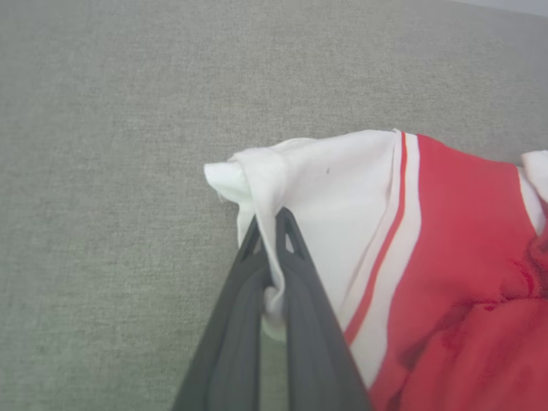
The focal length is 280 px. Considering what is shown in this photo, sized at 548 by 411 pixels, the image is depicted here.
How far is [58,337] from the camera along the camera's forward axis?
0.449 ft

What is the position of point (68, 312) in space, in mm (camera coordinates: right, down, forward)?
(-103, 54, 141)

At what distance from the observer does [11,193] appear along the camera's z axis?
16.2 centimetres

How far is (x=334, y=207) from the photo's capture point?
159mm

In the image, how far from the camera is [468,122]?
0.204 metres

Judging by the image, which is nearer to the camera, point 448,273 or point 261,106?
point 448,273

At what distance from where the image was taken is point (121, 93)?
196 mm

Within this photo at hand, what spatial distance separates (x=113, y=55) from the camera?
0.697 feet

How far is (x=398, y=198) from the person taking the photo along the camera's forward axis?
0.547 feet

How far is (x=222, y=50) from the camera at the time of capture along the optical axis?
0.725ft

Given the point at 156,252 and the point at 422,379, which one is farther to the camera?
the point at 156,252

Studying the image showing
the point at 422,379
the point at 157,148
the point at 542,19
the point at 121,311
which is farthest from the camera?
the point at 542,19

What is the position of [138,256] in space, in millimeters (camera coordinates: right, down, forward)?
(-73, 27, 153)

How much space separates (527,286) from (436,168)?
86mm

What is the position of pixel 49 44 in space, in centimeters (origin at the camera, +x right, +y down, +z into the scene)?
(-18.0, -12.8, 21.6)

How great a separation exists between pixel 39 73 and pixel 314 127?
206 mm

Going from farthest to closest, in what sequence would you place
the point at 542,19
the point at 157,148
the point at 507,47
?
1. the point at 542,19
2. the point at 507,47
3. the point at 157,148

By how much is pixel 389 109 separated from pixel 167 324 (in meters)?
0.200

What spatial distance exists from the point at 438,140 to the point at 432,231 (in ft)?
0.245

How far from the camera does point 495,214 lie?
0.168m

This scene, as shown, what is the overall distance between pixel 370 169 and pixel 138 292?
147 mm

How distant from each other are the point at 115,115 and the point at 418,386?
23.1 cm

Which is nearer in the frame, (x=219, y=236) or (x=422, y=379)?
(x=422, y=379)
